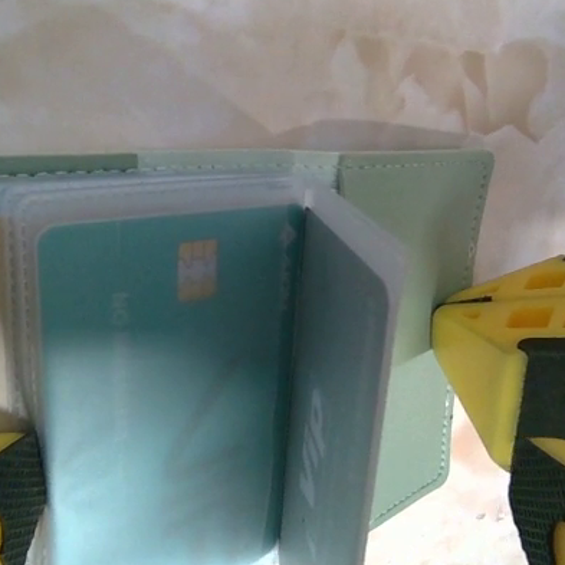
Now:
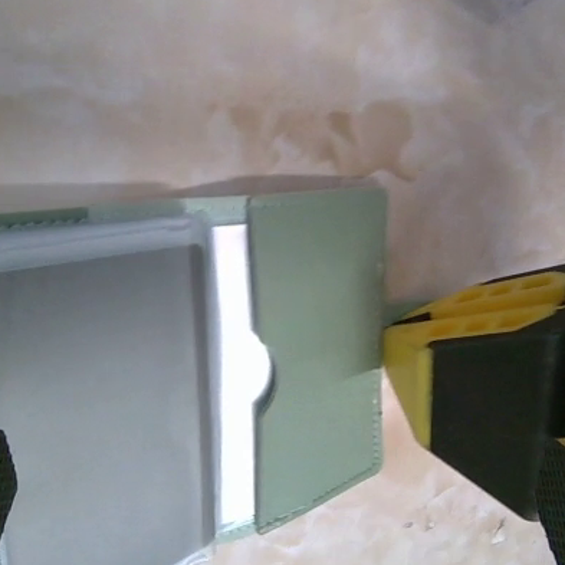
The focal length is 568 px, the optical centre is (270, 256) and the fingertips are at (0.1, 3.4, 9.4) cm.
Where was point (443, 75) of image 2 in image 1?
out of view
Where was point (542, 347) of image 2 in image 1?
out of view
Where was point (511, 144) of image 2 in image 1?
out of view
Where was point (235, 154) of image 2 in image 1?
[357, 97]
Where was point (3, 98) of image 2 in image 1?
[89, 7]
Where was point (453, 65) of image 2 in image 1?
out of view
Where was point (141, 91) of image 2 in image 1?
[257, 7]
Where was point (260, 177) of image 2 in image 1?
[382, 128]
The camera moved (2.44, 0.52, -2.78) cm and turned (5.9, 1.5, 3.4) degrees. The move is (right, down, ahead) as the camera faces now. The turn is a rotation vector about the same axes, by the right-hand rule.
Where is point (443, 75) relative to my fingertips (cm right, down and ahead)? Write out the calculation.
Same point in image 1: out of view, so can't triangulate
Depth ~ 20.7 cm
Right of the camera = (x - centre x) * depth / focal length = (443 - 270) * 20.7 / 568 = 6.3 cm
Down from the camera = (y - centre y) * depth / focal length = (75 - 256) * 20.7 / 568 = -6.6 cm
From the fingertips = (right, down, depth) - fingertips = (6.3, -6.6, 20.7) - (0.1, 3.4, 9.4) = (6.2, -10.0, 11.3) cm
Would the fingertips close on that exact spot? no
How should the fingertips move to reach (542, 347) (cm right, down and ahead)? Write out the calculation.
Same point in image 1: out of view, so can't triangulate
Depth ~ 14.4 cm
Right of the camera = (x - centre x) * depth / focal length = (542 - 270) * 14.4 / 568 = 6.9 cm
Down from the camera = (y - centre y) * depth / focal length = (347 - 256) * 14.4 / 568 = 2.3 cm
From the fingertips = (right, down, depth) - fingertips = (6.9, 2.3, 14.4) - (0.1, 3.4, 9.4) = (6.8, -1.1, 5.0) cm
Would the fingertips close on that exact spot? no
